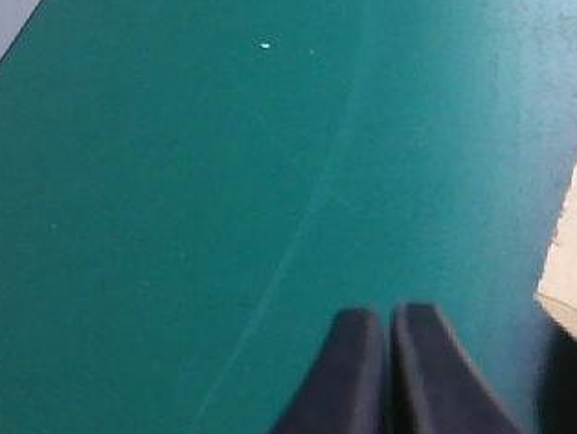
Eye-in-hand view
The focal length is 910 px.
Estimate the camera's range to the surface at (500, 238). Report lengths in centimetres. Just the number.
34.8
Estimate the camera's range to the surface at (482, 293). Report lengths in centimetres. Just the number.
33.3
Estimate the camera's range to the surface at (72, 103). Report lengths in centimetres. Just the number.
46.1
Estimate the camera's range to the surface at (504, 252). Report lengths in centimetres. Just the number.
34.3
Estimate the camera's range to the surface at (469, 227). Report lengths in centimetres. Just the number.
35.5
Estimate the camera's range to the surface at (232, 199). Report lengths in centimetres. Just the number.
39.3
